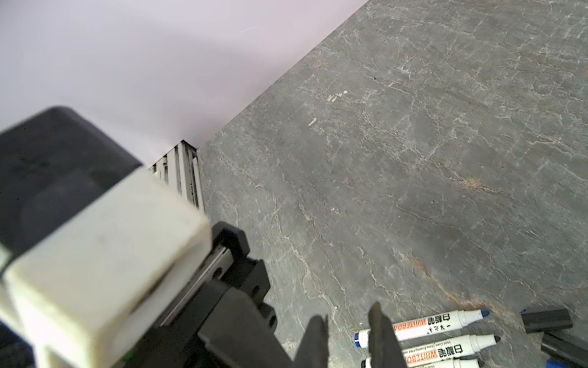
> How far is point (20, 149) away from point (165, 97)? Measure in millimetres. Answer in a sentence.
The vector from point (20, 149) to point (165, 97) has a length of 622 mm.
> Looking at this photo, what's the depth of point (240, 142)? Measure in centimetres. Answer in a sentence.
Along the camera's viewing axis, point (240, 142) is 62.2 cm out.
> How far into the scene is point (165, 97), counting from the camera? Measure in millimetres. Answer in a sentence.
The camera sees point (165, 97) at a depth of 656 mm.
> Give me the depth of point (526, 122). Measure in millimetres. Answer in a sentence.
Along the camera's viewing axis, point (526, 122) is 323 mm out.
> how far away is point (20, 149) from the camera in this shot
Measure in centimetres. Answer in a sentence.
In camera coordinates, point (20, 149) has a depth of 7.8 cm.
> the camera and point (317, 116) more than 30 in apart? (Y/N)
N
